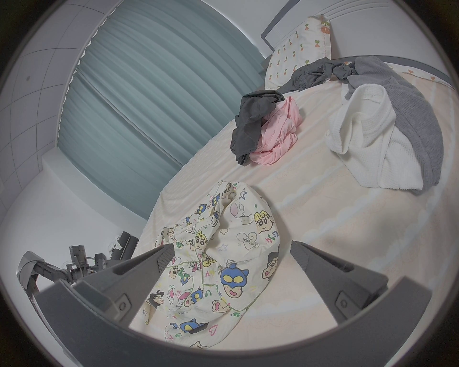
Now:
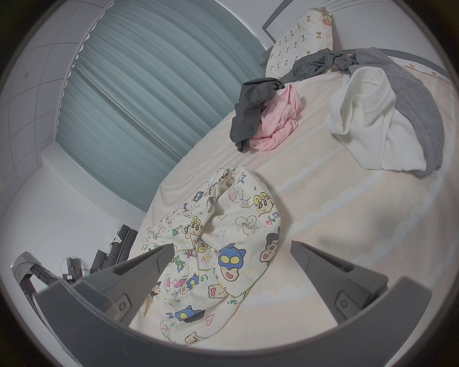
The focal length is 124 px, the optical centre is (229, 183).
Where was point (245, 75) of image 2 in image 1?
[245, 84]
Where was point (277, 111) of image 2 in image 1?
[277, 126]
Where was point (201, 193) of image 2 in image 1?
[204, 206]
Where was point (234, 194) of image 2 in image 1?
[236, 210]
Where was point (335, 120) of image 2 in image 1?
[335, 139]
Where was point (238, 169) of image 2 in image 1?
[240, 184]
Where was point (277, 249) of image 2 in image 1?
[277, 265]
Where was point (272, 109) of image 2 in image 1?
[272, 123]
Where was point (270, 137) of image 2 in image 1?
[270, 151]
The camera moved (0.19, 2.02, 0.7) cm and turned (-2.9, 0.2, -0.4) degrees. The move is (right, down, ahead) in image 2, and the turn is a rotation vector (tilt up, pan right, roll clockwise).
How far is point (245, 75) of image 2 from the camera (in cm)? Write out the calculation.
Match in image 1: (245, 84)
Lens distortion: too large to triangulate
Estimated depth ≈ 112.3 cm
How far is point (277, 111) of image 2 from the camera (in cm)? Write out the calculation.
Match in image 1: (277, 126)
Lens distortion: too large to triangulate
Estimated depth ≈ 26.8 cm
